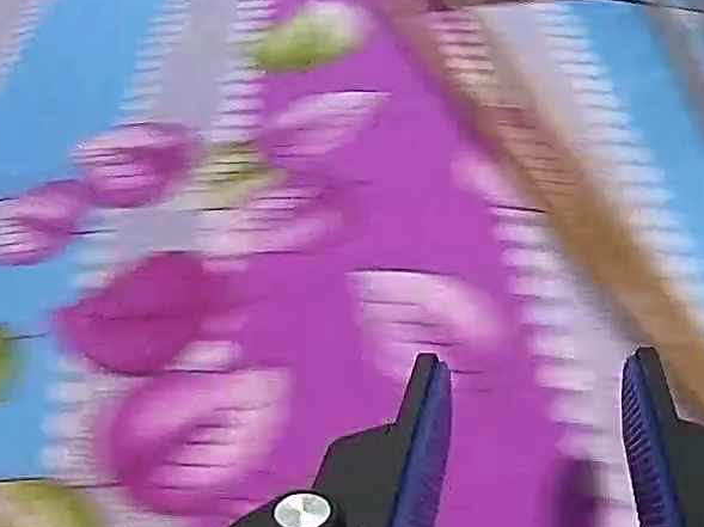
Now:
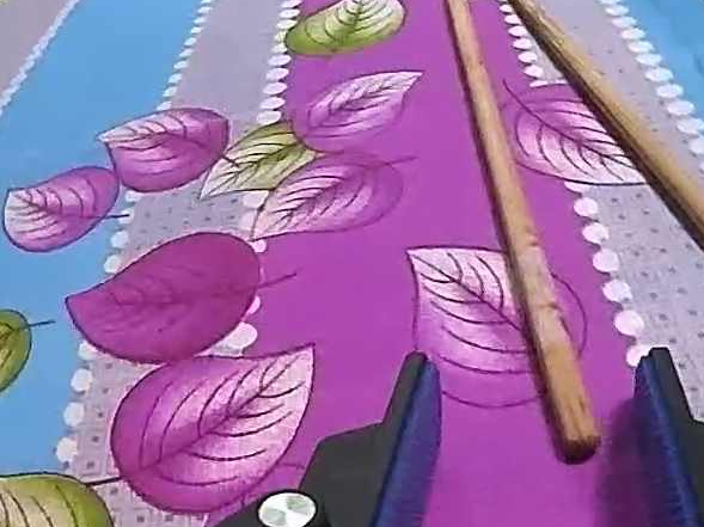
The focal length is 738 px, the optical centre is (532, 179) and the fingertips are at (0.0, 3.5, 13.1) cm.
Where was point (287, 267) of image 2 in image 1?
[255, 286]
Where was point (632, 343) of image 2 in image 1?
[571, 366]
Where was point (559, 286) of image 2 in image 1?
[503, 310]
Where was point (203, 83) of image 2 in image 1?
[170, 96]
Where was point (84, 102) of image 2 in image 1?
[55, 113]
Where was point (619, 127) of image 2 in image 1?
[563, 152]
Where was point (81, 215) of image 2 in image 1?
[57, 230]
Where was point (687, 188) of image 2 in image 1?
[621, 218]
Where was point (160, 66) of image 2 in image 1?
[128, 77]
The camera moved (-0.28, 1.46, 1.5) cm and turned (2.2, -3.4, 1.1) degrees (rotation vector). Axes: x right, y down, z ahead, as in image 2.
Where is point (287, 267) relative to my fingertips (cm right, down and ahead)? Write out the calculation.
In image 1: (255, 286)
Lens distortion: too large to triangulate
Depth ~ 15.8 cm
Right of the camera ~ -5.5 cm
Down from the camera ~ 2.0 cm
From the fingertips = (right, down, depth) - fingertips = (-5.5, 2.0, 15.8) - (0.0, 3.5, 13.1) = (-5.5, -1.5, 2.7) cm
Between the fingers? no
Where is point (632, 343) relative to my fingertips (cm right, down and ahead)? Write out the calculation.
In image 1: (571, 366)
Lens distortion: small
Without the rotation = (571, 366) rotated by (-2.2, 3.4, -1.1) degrees = (620, 396)
Shift in y = 396 - 343 = 53 px
Pixels from centre = 396 - 179 = 217 px
Depth = (focal length * move down - pixels from centre * move ahead) / shift = (738 * 1.46 - 217 * 1.5) / 53 = (1077.48 - 325.5) / 53 = 751.98 / 53 = 14.2 cm
Right of the camera = (x - centre x) * depth / focal length = (632 - 532) * 14.2 / 738 = 1.9 cm
Down from the camera = (y - centre y) * depth / focal length = (343 - 179) * 14.2 / 738 = 3.2 cm
From the fingertips = (right, down, depth) - fingertips = (1.9, 3.2, 14.2) - (0.0, 3.5, 13.1) = (1.9, -0.3, 1.1) cm
Between the fingers? maybe
